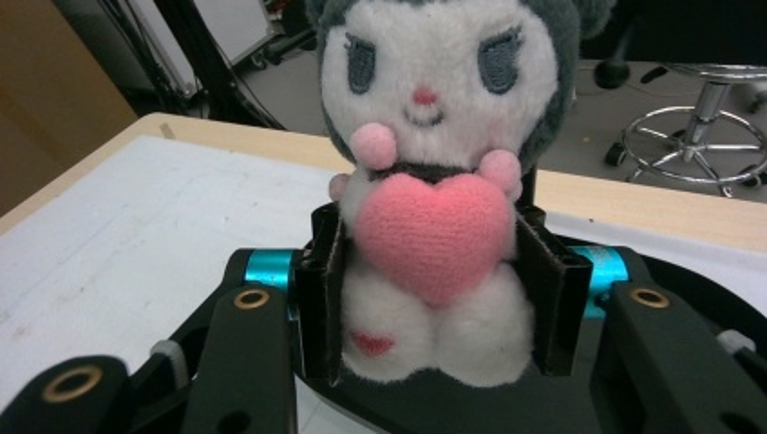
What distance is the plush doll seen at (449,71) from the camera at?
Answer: 2.9 in
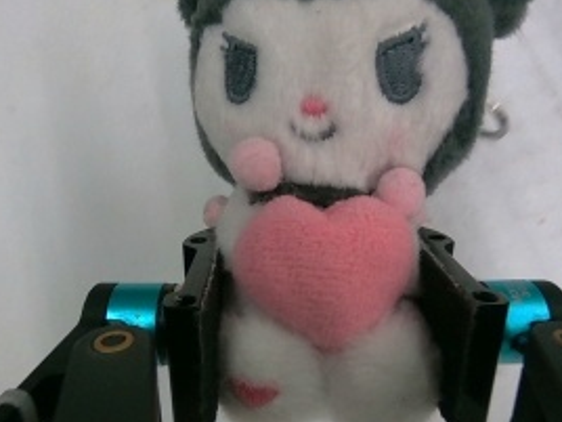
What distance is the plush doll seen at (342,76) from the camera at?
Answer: 3.0 in
